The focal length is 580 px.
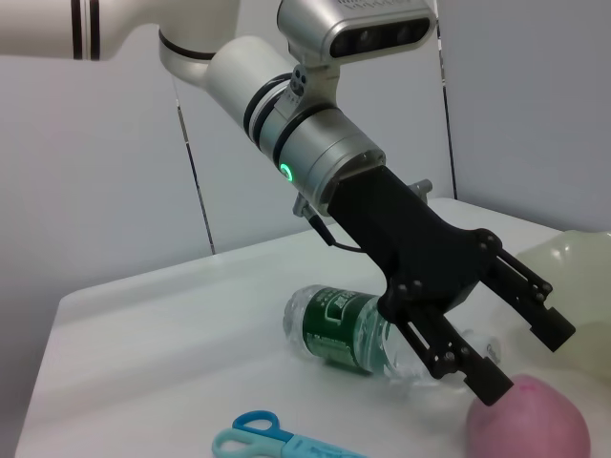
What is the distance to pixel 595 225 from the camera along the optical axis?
0.66m

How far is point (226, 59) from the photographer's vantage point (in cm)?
39.6

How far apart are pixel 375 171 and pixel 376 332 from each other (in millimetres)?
132

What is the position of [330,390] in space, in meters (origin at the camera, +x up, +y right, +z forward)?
(-0.123, 0.014, 0.445)

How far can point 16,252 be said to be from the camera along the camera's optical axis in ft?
2.59

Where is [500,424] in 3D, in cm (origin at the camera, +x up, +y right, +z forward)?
(-10.5, 10.2, 31.6)

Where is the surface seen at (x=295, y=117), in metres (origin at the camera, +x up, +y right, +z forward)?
(0.071, -0.010, 0.363)

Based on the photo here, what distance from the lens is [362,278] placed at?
659 mm

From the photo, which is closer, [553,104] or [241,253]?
[553,104]

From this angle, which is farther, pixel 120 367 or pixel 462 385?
pixel 120 367

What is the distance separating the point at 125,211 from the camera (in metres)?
0.82

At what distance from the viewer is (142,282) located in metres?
0.78

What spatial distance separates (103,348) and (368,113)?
507 millimetres

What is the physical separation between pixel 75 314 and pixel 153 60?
1.131ft

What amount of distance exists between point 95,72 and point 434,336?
632 mm

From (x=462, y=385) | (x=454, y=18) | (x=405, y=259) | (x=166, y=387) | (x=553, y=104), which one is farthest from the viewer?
(x=454, y=18)

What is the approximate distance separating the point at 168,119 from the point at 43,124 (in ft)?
0.52

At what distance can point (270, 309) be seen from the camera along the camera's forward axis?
2.017 ft

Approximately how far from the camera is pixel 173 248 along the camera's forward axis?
848 millimetres

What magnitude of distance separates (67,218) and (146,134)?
0.517 ft

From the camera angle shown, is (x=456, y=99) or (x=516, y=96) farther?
(x=456, y=99)

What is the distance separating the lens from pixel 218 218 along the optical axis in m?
0.85

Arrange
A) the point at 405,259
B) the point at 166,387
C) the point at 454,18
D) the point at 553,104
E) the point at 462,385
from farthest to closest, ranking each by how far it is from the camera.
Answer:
the point at 454,18 → the point at 553,104 → the point at 166,387 → the point at 462,385 → the point at 405,259
